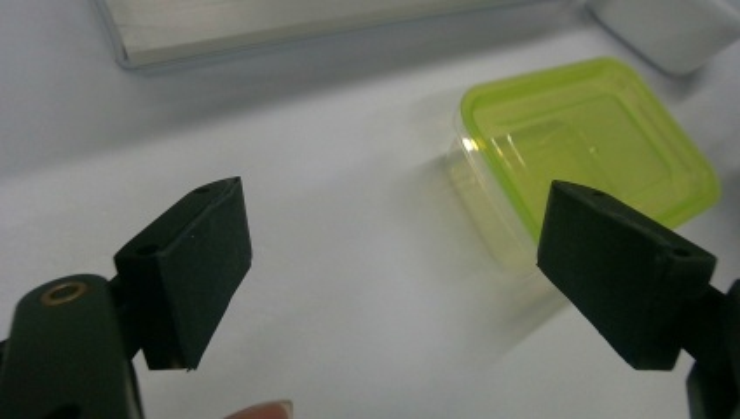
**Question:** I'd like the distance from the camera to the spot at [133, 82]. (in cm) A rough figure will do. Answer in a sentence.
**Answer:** The spot at [133, 82] is at a depth of 20 cm.

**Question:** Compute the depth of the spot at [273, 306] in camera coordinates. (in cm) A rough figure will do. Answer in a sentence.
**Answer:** The estimated depth of the spot at [273, 306] from the camera is 17 cm.

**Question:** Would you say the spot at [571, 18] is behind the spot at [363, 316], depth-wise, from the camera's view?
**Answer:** yes

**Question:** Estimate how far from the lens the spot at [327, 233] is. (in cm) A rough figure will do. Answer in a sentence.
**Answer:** Relative to the camera, the spot at [327, 233] sits at a depth of 19 cm.

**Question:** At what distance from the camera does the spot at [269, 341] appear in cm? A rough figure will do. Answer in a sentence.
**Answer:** The distance between the lens and the spot at [269, 341] is 17 cm.

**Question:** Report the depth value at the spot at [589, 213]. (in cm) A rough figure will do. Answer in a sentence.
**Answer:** The image puts the spot at [589, 213] at a depth of 9 cm.

